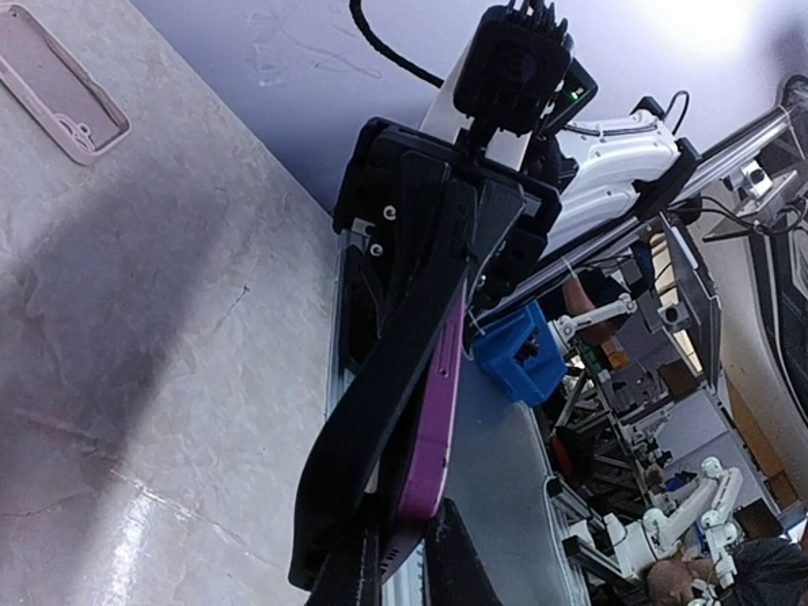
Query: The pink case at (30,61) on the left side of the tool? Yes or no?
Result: Yes.
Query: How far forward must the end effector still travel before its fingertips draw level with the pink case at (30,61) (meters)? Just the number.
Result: 0.223
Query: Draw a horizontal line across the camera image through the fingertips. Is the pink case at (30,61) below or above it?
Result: Above.
